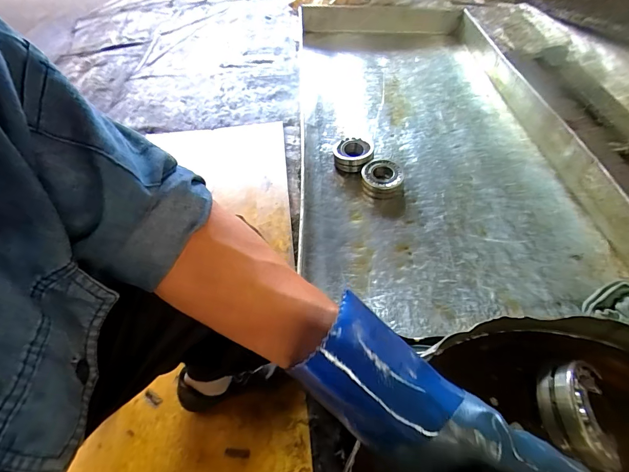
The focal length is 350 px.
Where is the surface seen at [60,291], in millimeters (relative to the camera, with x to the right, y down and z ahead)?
(-179, 39, 245)

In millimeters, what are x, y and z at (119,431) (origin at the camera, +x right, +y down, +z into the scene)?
(-423, 424, 754)

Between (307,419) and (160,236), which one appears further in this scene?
(307,419)

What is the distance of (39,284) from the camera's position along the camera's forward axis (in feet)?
0.770

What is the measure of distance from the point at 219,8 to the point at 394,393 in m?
2.856

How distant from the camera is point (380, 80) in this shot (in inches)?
54.39

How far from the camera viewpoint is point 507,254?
32.42 inches

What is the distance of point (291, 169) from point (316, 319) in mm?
1048

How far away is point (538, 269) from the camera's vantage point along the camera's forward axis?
79.3 cm

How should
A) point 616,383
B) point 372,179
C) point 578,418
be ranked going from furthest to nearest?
point 372,179 > point 616,383 > point 578,418

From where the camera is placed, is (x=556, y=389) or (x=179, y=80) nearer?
(x=556, y=389)

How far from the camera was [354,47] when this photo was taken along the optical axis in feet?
5.578

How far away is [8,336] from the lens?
0.669 ft

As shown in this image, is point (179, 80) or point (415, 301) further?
point (179, 80)

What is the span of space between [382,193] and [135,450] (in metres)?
0.835

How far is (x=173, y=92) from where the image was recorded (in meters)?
1.764

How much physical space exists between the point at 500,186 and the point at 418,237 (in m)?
0.297

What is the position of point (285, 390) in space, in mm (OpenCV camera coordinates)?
(-65, 345, 774)

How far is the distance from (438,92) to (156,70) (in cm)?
153.3

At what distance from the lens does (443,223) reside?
0.910 m

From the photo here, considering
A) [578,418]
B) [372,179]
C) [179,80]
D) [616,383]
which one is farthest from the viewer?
[179,80]

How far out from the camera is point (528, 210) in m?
0.915

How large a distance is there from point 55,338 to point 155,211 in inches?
4.18
